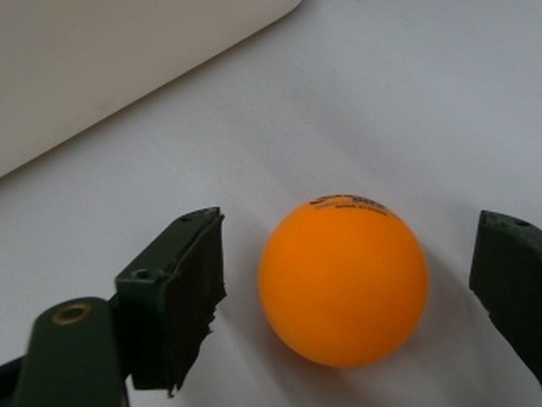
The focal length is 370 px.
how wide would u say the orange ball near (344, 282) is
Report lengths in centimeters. around 3.9 centimeters
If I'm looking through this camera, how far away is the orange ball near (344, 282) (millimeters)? around 76 millimeters
